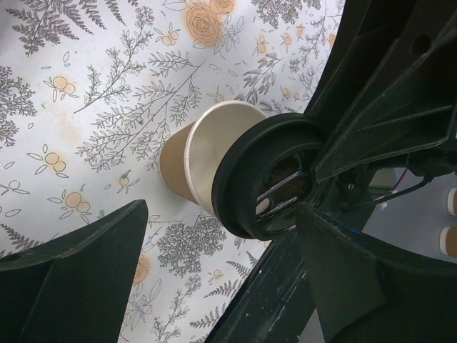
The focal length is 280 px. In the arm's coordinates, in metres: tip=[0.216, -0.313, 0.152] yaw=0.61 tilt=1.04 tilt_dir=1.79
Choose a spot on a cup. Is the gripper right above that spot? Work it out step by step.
Cup: at (188, 146)
Spot straight below the gripper: (208, 206)
Offset right in the image ≈ 0.002 m
Offset up in the image ≈ 0.038 m
Image right, in the arm's axes = (cos(yaw), sin(yaw)) = (cos(0.61), sin(0.61)) = (0.820, 0.573)
Image up, in the arm's axes = (-sin(yaw), cos(yaw)) = (-0.573, 0.820)
Move = offset right · image right + offset up · image up = 0.002 · (0.820, 0.573) + 0.038 · (-0.573, 0.820) = (-0.020, 0.032) m
Goal = tip + move = (0.216, -0.313) + (-0.020, 0.032) = (0.196, -0.281) m
Length of the move = √((-0.020)² + 0.032²) = 0.038 m
Lined up (within 0.02 m)? 0.038 ≥ 0.02, so no
